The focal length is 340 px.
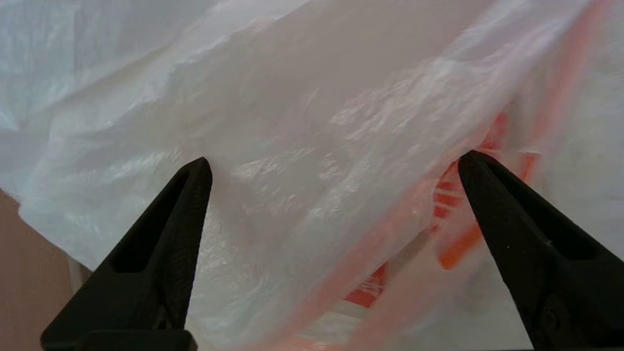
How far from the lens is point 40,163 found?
0.444ft

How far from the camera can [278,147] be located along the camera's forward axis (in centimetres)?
12.5

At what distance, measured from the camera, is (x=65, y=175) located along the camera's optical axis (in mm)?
133

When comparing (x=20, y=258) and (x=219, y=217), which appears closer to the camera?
(x=219, y=217)

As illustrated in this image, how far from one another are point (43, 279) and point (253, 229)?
0.726 ft

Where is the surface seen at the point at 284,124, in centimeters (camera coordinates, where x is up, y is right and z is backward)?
(1.9, -1.0, -12.6)

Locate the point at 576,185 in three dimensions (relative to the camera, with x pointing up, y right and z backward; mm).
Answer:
(-4, 108, -140)

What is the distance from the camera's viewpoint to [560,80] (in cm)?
13.6

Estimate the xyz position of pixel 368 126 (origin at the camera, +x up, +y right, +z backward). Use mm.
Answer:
(17, 20, -120)

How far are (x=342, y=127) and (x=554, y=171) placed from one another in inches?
3.72

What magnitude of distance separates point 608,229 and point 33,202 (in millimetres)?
231

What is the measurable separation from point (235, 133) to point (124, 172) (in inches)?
1.87

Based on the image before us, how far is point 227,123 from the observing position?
128 mm

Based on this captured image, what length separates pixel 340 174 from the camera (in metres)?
0.12

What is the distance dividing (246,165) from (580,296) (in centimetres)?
10.1

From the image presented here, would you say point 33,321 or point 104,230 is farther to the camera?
point 33,321

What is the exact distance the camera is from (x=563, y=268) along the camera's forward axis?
7.1 cm

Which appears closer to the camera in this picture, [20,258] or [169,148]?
[169,148]

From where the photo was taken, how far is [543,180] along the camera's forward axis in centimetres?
14.5

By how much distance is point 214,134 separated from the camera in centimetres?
12.9

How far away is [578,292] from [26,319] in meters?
0.32
